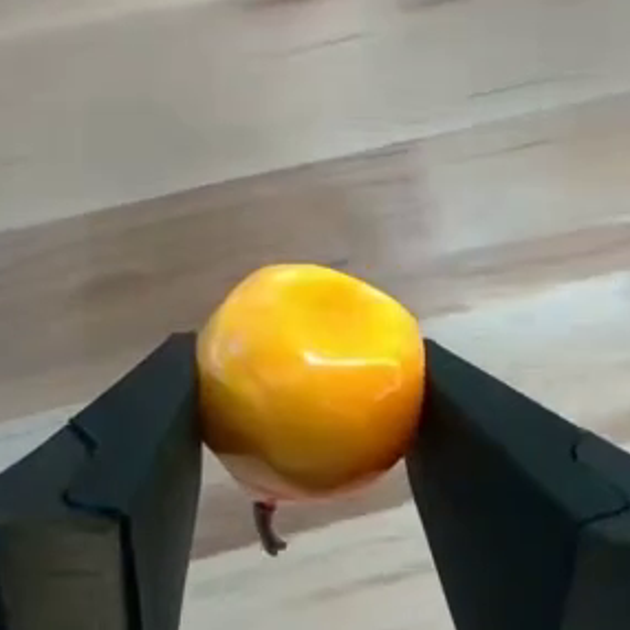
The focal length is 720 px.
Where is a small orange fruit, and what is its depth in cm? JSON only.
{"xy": [307, 382], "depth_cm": 8.0}
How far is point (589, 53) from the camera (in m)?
0.180
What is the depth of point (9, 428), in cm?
17.1
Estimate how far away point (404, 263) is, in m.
0.177
